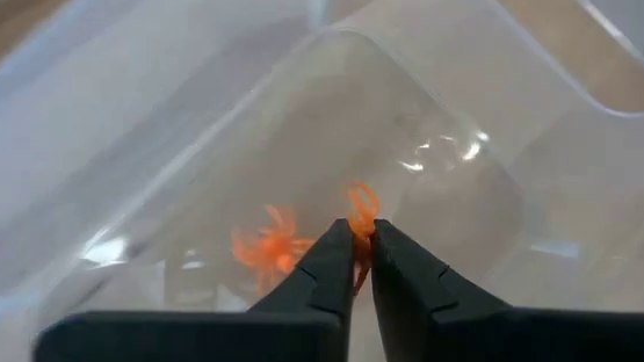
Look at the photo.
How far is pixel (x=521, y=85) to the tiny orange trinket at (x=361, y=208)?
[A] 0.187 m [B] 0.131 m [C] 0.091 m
C
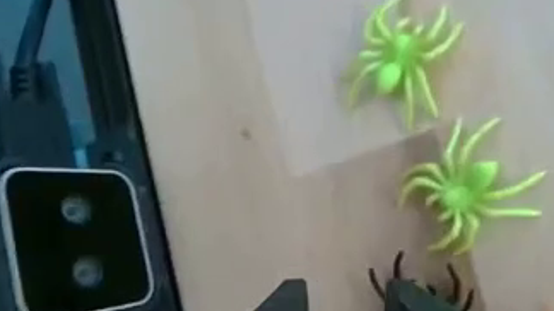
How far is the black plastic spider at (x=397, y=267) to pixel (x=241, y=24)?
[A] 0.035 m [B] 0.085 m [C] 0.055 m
B
